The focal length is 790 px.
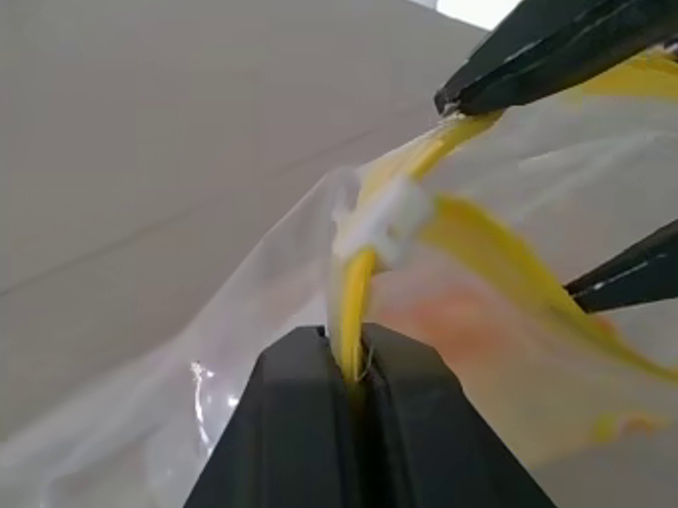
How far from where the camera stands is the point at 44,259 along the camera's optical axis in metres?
0.288

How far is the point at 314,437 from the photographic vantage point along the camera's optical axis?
0.229ft

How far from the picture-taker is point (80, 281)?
28.1 centimetres

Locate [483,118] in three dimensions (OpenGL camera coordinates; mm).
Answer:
(20, 19, -115)

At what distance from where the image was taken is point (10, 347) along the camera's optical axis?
9.70 inches

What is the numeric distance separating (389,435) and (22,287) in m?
0.234

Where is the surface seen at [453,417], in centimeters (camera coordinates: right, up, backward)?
(1.0, -1.5, -7.2)

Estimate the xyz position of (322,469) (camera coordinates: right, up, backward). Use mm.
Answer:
(-1, -18, -66)

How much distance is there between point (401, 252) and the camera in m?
0.094

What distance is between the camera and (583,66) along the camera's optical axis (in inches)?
4.55

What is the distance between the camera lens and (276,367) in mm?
81

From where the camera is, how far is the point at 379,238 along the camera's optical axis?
92mm

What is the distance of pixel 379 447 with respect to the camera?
0.072m
